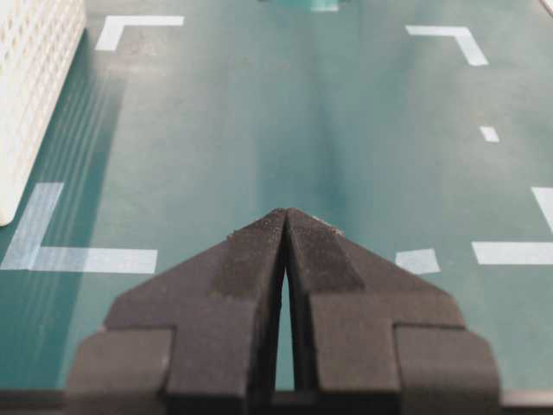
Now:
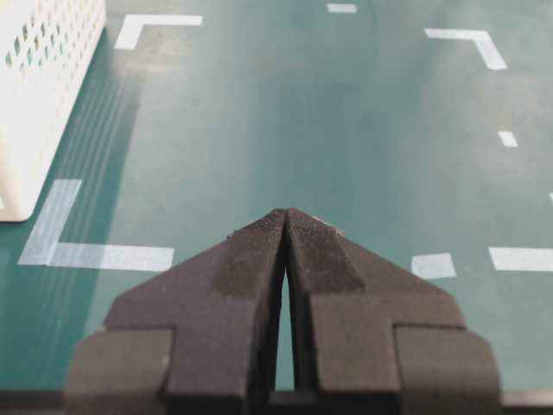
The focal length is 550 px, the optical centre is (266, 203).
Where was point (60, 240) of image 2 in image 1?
[43, 244]
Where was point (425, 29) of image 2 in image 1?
[407, 26]
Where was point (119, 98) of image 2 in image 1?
[101, 99]
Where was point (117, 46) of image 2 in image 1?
[98, 47]
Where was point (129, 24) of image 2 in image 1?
[109, 25]
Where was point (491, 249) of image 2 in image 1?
[474, 244]
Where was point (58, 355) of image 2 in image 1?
[42, 361]
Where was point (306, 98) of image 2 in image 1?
[289, 96]
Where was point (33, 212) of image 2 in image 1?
[14, 216]
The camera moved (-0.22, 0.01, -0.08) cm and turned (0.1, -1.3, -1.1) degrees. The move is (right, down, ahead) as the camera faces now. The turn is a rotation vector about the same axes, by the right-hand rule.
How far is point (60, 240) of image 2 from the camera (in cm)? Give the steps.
Same point in image 1: (43, 244)
Lens distortion: small
Without the rotation = (43, 244) rotated by (-0.1, 1.3, 1.1) degrees = (57, 240)
Shift in x = 57 − 60 = -3 px, too small to triangulate
Depth ≈ 34.9 cm
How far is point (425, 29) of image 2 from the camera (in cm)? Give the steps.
Same point in image 1: (407, 26)
Lens distortion: small
Without the rotation = (407, 26) rotated by (-0.1, 1.3, 1.1) degrees = (424, 29)
Shift in x = 424 − 425 = -1 px, too small to triangulate
Depth ≈ 58.2 cm
